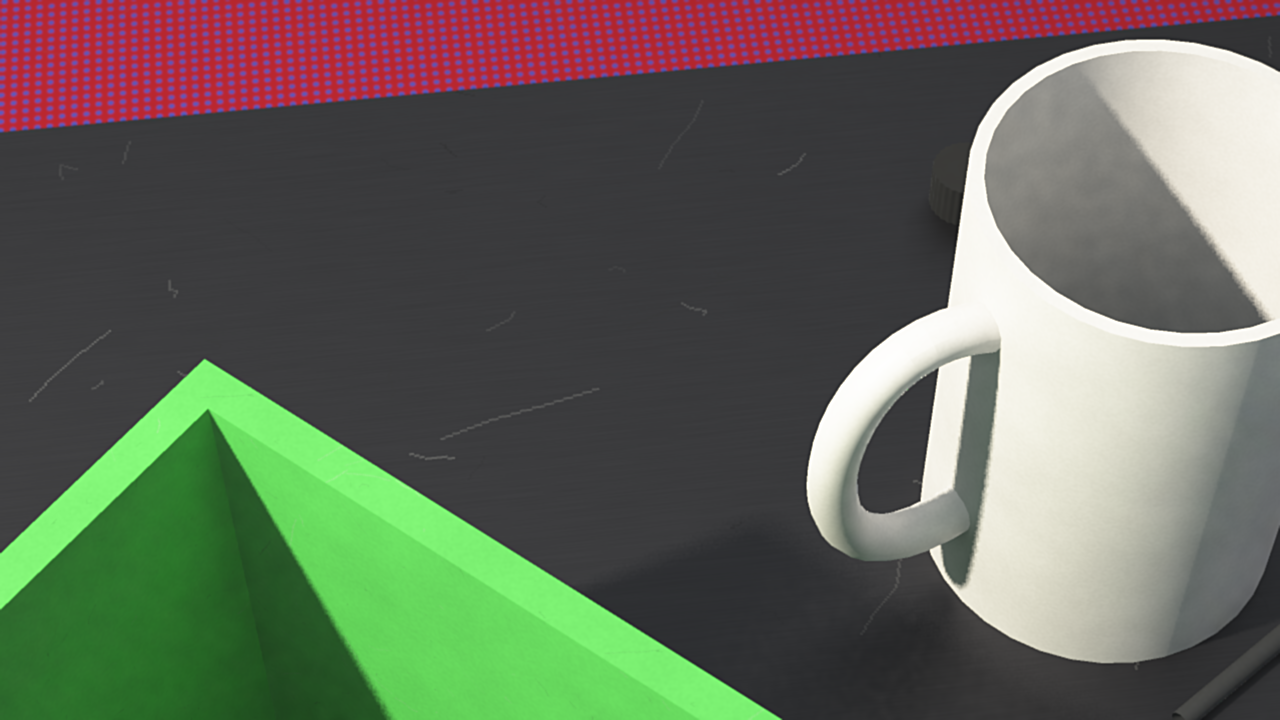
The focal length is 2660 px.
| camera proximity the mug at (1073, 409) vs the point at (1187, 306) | The mug at (1073, 409). |
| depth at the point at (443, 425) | 0.606 metres. |
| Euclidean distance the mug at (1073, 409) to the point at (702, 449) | 0.120 metres. |
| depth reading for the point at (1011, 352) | 0.506 metres. |
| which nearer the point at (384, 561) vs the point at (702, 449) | The point at (384, 561). |
